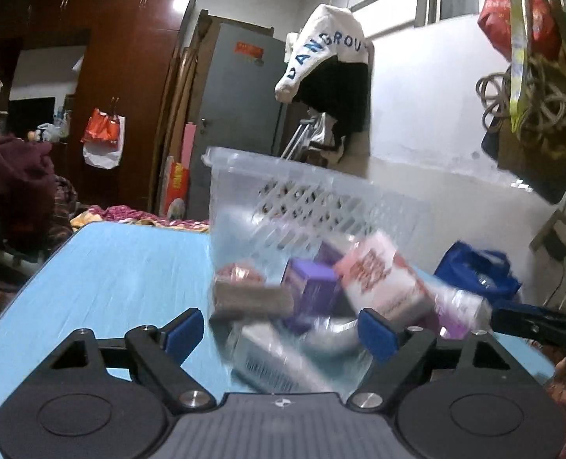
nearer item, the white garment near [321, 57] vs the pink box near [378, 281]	The pink box.
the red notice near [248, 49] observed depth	234.2 centimeters.
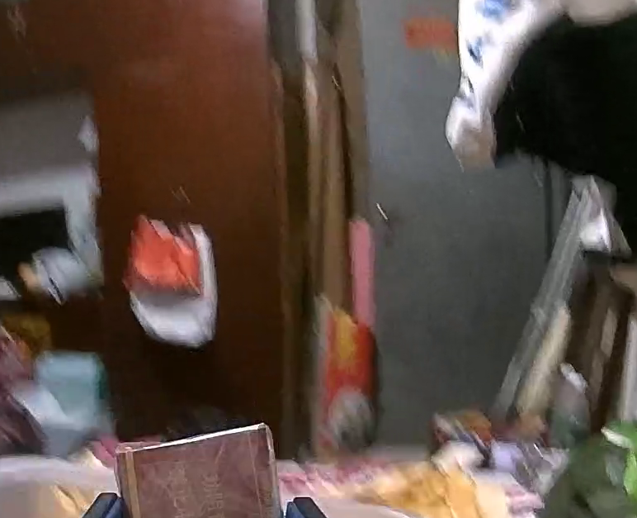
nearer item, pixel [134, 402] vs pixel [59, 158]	Pixel [134, 402].
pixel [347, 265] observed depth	266.4 centimeters.
